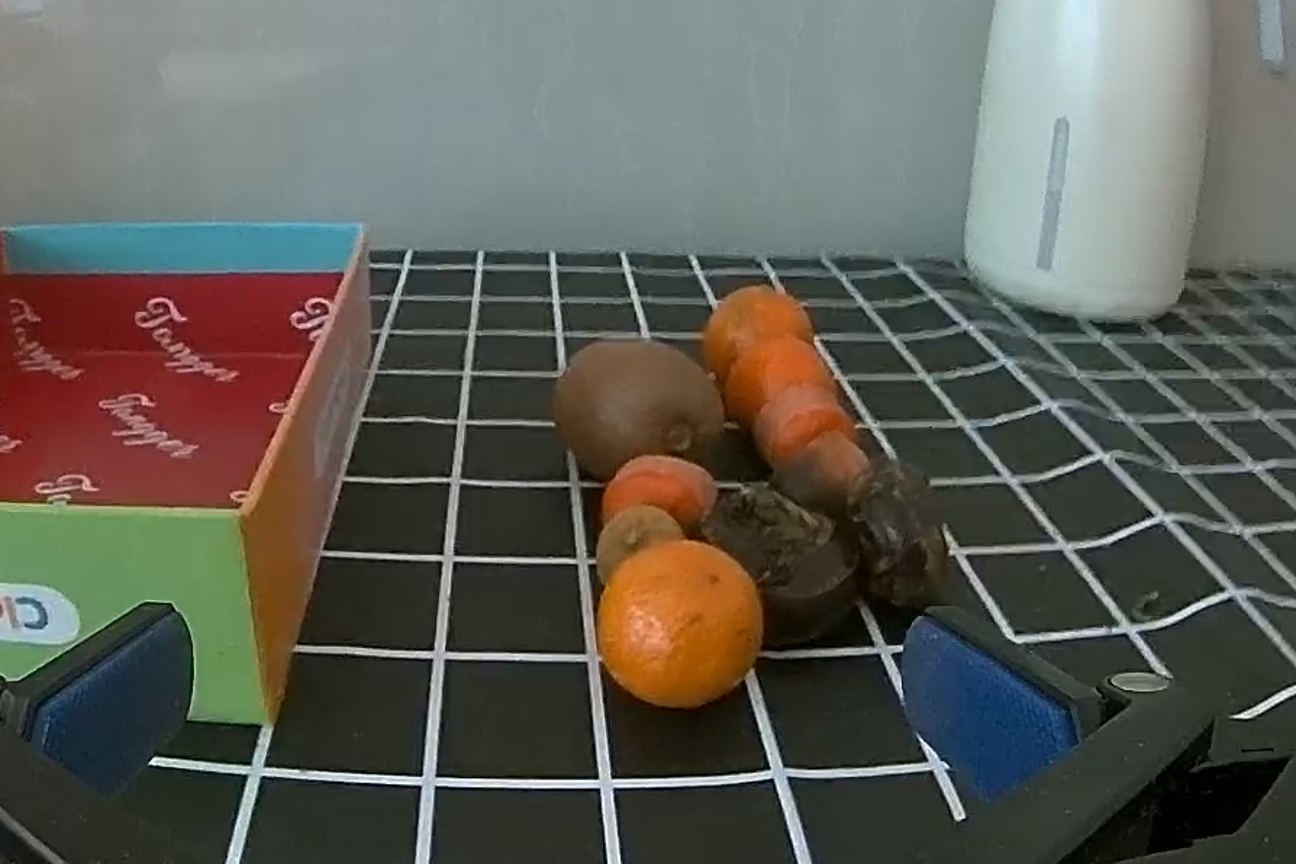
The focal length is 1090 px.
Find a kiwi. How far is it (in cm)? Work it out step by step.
Location: (638, 406)
Edges: (553, 420), (716, 386)
Apparent span = √((716 - 553)² + (420 - 386)²) = 167 px
Physical span ≈ 5.4 cm
Distance = focal length × physical span / apparent span = 1090 × 5.4 / 167 = 35.2 cm
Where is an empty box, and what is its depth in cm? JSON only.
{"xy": [29, 425], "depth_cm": 37.7}
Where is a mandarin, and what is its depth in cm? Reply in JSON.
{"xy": [682, 625], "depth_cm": 24.0}
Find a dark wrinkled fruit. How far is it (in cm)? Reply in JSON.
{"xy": [783, 563], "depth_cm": 27.5}
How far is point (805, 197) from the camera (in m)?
0.628
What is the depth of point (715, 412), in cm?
34.8
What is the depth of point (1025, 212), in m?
0.522
